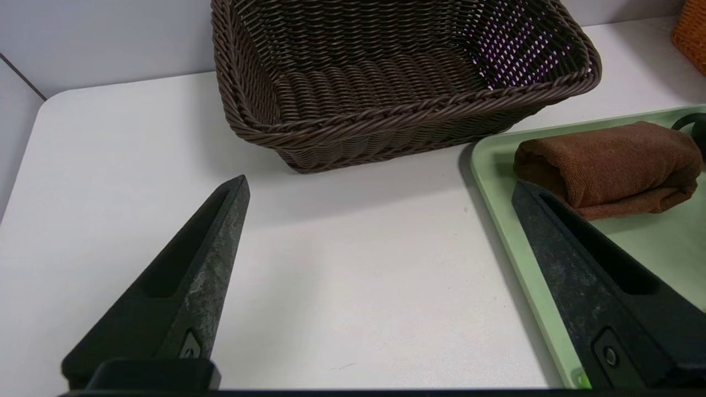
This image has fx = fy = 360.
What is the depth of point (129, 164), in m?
0.345
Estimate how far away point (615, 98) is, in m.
0.395
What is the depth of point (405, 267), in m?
0.293
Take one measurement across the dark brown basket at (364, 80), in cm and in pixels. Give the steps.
Real size ~ 28.1 cm
Edges: (219, 86), (594, 86)
Size in the image = 594 - 219 = 375 px
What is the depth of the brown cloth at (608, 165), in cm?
29.8
